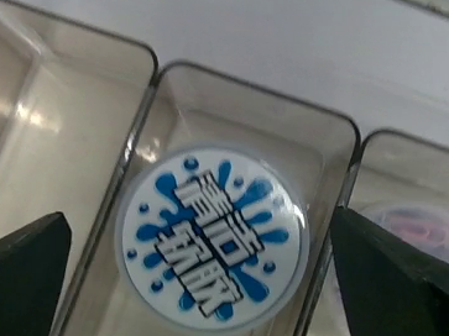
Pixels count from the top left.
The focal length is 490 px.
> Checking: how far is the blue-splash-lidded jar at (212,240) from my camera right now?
Maybe 0.160 metres.
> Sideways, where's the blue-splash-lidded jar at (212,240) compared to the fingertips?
I'd say 0.004 metres to the right.
